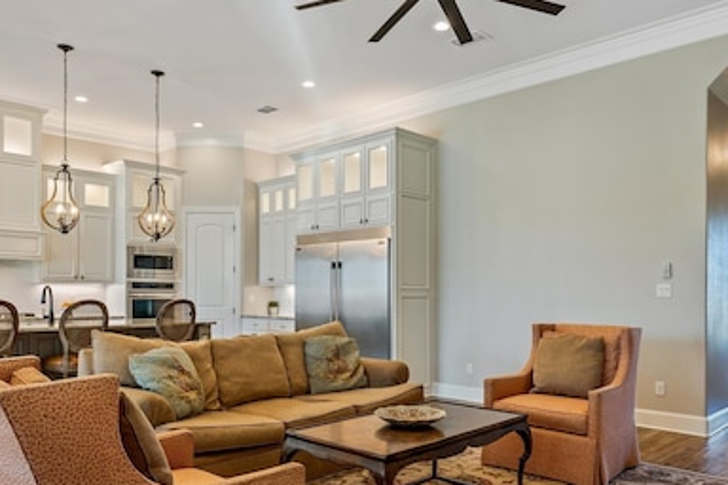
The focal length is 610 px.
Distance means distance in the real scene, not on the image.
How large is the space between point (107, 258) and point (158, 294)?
0.77m

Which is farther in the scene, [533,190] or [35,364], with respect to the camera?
[533,190]

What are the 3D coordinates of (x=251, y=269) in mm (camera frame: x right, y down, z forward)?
(-1529, 389, 8182)

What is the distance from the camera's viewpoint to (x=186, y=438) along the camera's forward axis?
2.44 m

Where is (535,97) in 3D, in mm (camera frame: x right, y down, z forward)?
(1604, -1339, 5906)

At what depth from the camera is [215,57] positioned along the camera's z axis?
18.6ft

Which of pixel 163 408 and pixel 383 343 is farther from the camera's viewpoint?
pixel 383 343

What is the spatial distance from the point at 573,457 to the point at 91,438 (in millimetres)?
2855

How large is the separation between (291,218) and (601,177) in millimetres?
3883

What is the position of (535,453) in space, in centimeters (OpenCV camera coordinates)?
(103, 128, 359)

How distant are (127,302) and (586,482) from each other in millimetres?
6034

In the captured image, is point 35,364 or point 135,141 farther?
point 135,141

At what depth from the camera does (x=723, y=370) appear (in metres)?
5.06

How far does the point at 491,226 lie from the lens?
20.1 ft

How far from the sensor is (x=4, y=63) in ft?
18.9

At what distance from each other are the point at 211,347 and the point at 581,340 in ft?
7.77

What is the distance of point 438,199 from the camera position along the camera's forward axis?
6.58 meters

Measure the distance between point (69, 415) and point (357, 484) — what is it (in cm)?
238

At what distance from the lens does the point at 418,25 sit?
4998 mm

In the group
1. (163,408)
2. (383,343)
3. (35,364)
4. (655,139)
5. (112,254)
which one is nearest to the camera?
(35,364)

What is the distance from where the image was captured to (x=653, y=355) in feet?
16.3

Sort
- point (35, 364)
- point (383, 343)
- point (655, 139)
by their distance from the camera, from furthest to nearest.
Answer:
point (383, 343) > point (655, 139) > point (35, 364)

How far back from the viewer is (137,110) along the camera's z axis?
729 centimetres
